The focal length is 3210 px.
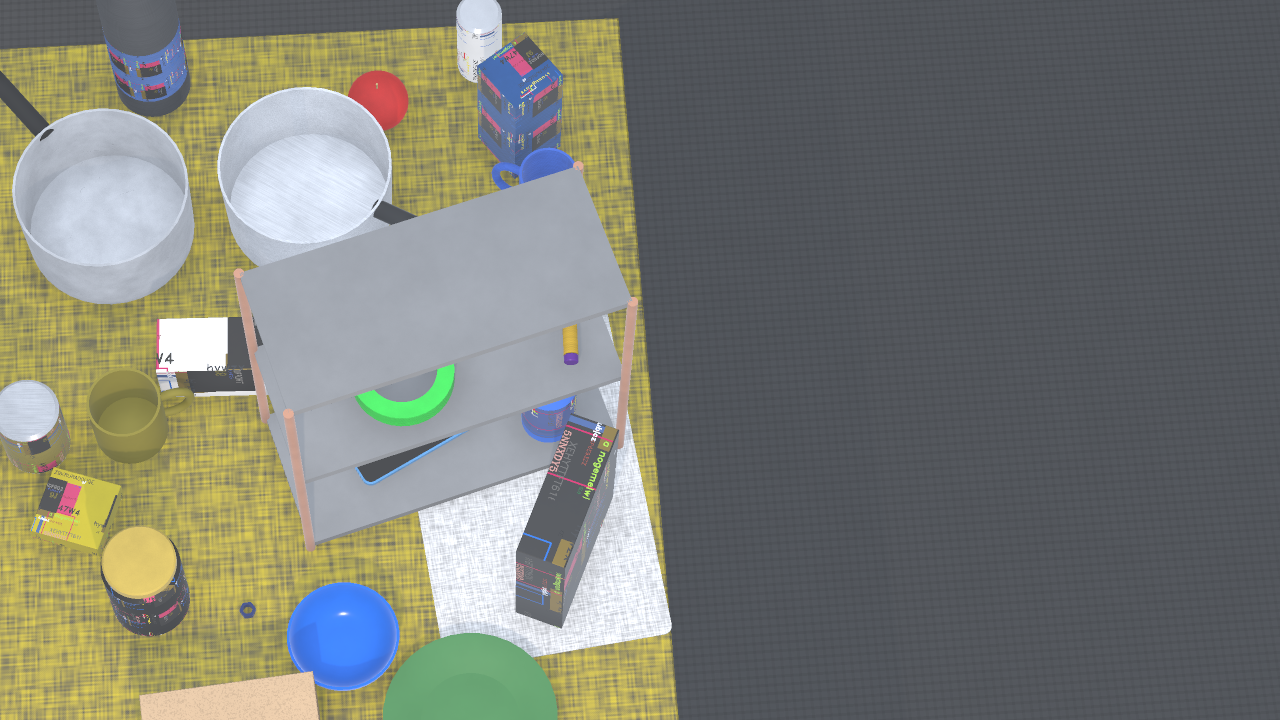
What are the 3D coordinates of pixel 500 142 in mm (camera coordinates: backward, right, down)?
(-3782, -164, -256)

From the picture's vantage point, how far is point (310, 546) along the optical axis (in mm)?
3621

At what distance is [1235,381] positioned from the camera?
4.642 meters

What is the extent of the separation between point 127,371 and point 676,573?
111.4 centimetres

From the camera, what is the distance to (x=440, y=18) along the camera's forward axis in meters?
4.815

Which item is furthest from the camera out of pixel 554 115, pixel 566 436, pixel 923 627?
pixel 923 627

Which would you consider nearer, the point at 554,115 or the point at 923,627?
the point at 554,115

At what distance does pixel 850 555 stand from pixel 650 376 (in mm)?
388

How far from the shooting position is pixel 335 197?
12.477 feet

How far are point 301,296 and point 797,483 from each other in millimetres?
1396

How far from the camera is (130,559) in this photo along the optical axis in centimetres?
347.7

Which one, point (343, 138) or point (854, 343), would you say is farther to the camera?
point (854, 343)

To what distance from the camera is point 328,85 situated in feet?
12.675

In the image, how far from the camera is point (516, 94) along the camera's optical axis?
3.660 meters

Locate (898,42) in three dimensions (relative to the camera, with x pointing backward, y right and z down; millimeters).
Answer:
(-4831, 389, -477)

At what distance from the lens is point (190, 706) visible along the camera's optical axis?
3.461 meters

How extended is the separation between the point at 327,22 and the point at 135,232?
3.596ft
